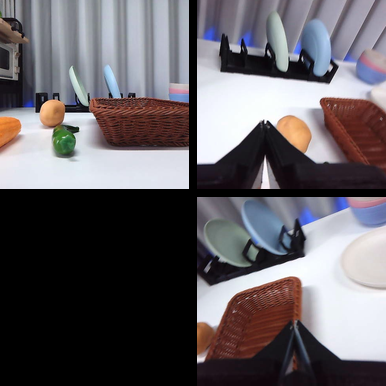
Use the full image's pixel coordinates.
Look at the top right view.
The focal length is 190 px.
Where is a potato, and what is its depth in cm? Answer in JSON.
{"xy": [295, 131], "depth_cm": 36.3}
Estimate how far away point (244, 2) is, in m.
0.675
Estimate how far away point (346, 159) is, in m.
0.425
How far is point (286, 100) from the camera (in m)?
0.551
